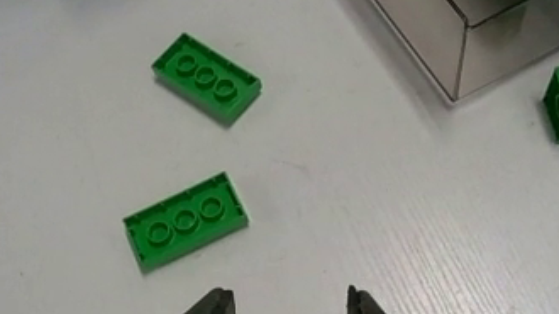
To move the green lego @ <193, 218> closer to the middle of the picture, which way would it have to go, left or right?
right

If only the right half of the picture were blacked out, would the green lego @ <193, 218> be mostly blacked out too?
no

